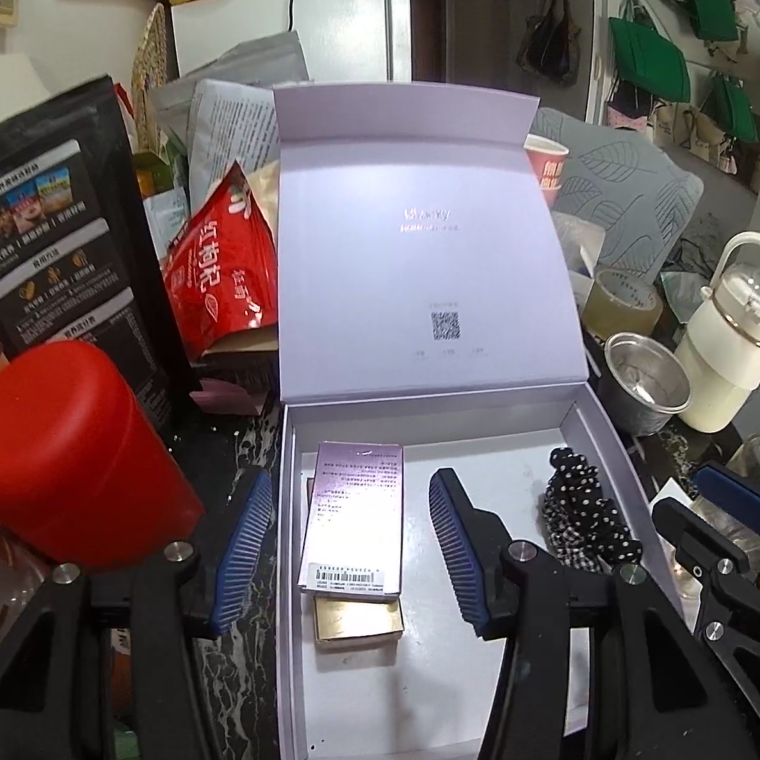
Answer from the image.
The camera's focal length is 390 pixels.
If you had to point to where the open lilac gift box @ (598, 446) is, would you point left or right of centre?
right

Would the NumPy slice img[:, :img.shape[1] // 2] include the part of the red snack bag @ (226, 260)?
yes

